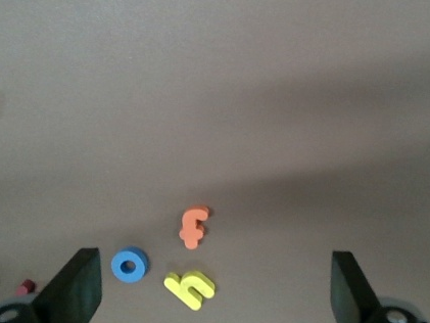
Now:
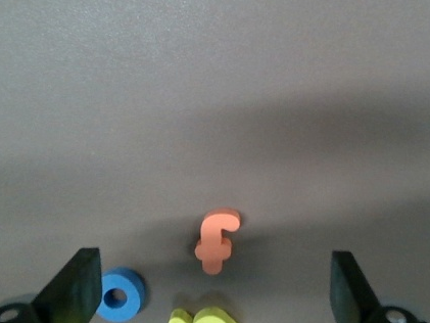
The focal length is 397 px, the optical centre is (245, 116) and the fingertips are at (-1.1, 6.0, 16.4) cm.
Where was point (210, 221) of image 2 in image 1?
[188, 214]
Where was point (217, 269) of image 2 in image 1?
[194, 245]
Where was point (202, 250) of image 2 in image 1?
[184, 234]
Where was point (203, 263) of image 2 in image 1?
[185, 241]
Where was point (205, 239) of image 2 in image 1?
[185, 226]
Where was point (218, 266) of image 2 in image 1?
[195, 243]
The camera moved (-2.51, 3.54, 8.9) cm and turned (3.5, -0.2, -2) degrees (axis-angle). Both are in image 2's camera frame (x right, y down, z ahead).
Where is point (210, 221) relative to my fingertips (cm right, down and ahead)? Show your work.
In image 1: (188, 214)
Lens distortion: small
Corrected for the turn = (188, 214) rotated by (-3.5, 0.2, 2) degrees = (185, 238)
Parallax in x = 185 - 210 = -25 px
Pixels from centre = 185 - 245 = -60 px
Depth = (focal length * move right - pixels from centre * move ahead) / parallax = (397 * (-2.51) - (-60) * 8.9) / (-25) = (-996.47 - (-534)) / (-25) = -462.47 / (-25) = 18.5 cm
Right of the camera = (x - centre x) * depth / focal length = (210 - 245) * 18.5 / 397 = -1.6 cm
Down from the camera = (y - centre y) * depth / focal length = (221 - 116) * 18.5 / 397 = 4.9 cm
Offset = (right, down, depth) - fingertips = (-1.6, 4.9, 18.5) - (-1.1, 6.0, 16.4) = (-0.5, -1.1, 2.1) cm
Between the fingers? no
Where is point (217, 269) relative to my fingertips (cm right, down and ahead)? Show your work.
In image 1: (194, 245)
Lens distortion: small
Corrected for the turn = (194, 245) rotated by (-3.5, 0.2, 2) degrees = (189, 270)
Parallax in x = 189 - 217 = -28 px
Pixels from centre = 189 - 245 = -56 px
Depth = (focal length * move right - pixels from centre * move ahead) / parallax = (397 * (-2.51) - (-56) * 8.9) / (-28) = (-996.47 - (-498.4)) / (-28) = -498.07 / (-28) = 17.8 cm
Right of the camera = (x - centre x) * depth / focal length = (217 - 245) * 17.8 / 397 = -1.3 cm
Down from the camera = (y - centre y) * depth / focal length = (269 - 116) * 17.8 / 397 = 6.9 cm
Offset = (right, down, depth) - fingertips = (-1.3, 6.9, 17.8) - (-1.1, 6.0, 16.4) = (-0.2, 0.9, 1.4) cm
Between the fingers? maybe
